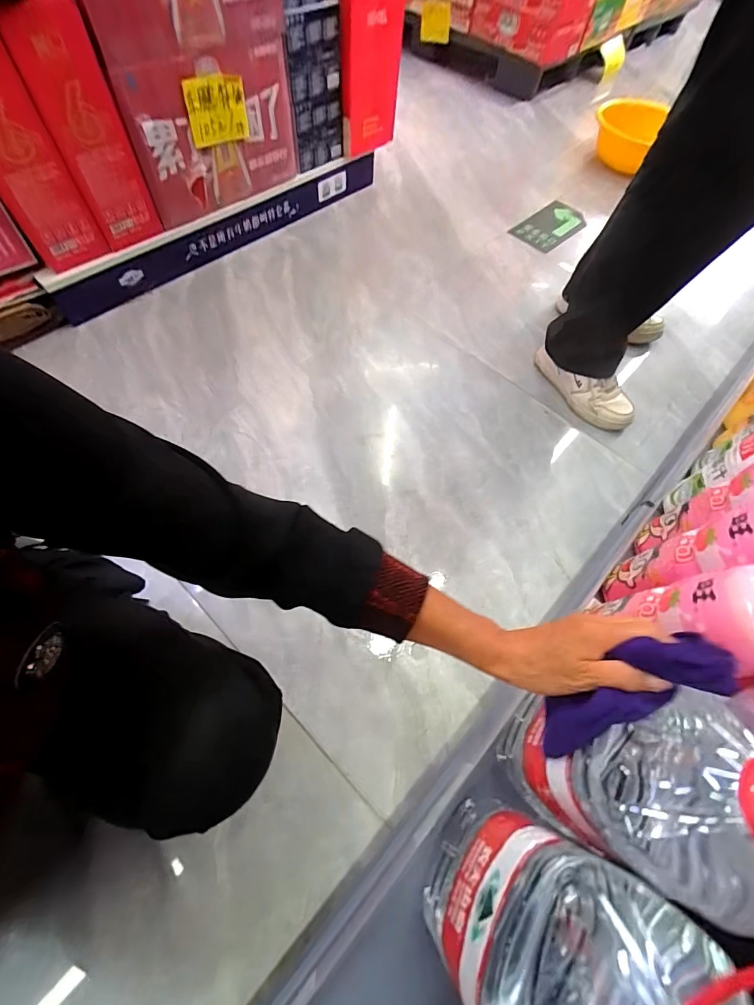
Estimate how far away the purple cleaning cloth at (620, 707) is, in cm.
31.1
